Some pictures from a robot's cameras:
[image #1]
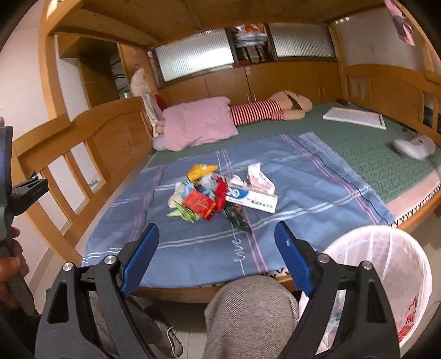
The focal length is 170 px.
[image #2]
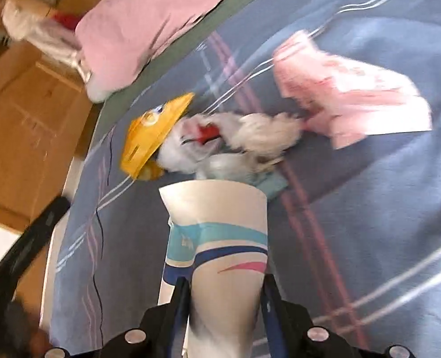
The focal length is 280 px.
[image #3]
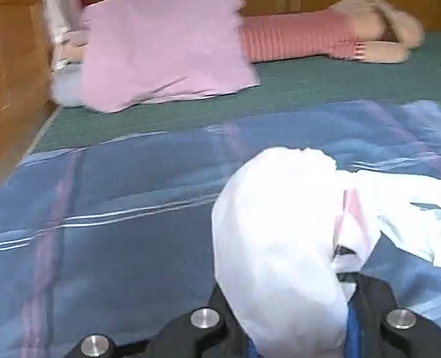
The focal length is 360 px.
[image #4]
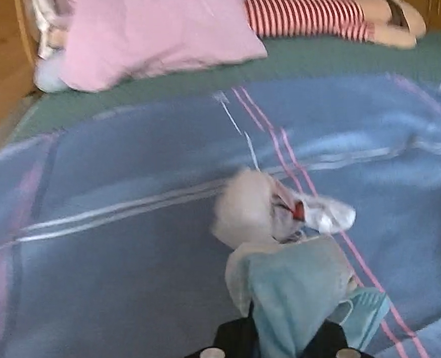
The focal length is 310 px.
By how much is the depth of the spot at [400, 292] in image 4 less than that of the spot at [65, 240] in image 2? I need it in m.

0.379 meters

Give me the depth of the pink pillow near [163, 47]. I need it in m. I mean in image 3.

Approximately 0.956 meters

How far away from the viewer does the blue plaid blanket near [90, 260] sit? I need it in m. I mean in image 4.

Approximately 0.268 meters

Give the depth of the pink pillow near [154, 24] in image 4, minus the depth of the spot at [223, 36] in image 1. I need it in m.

-0.519 meters

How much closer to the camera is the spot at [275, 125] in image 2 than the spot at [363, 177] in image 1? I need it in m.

0.190 meters

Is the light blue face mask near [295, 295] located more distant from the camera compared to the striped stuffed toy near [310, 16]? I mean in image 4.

No

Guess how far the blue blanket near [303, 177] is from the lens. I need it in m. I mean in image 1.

Approximately 0.514 meters

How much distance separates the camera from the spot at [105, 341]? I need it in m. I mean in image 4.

Approximately 0.203 meters

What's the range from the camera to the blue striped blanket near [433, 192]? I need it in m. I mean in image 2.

Approximately 0.144 meters

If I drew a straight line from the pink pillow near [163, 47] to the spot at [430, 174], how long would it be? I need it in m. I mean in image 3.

Approximately 0.755 meters

